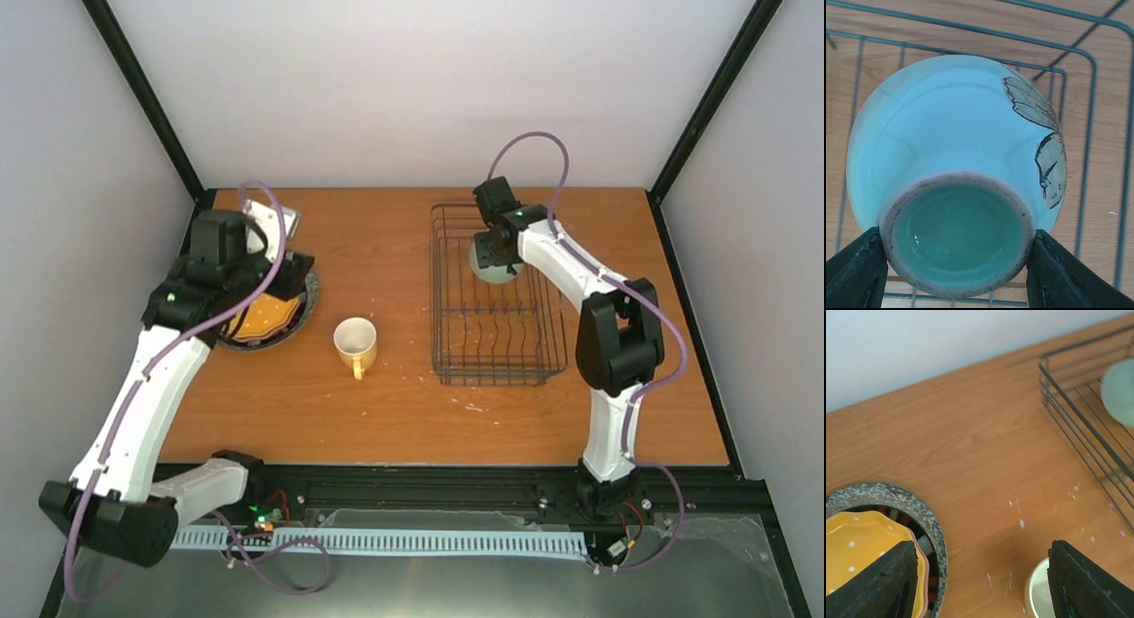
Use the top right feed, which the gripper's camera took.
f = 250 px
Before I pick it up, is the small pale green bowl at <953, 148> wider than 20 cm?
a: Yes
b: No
b: No
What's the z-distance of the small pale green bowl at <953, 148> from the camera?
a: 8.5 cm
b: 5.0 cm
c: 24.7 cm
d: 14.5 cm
a: 8.5 cm
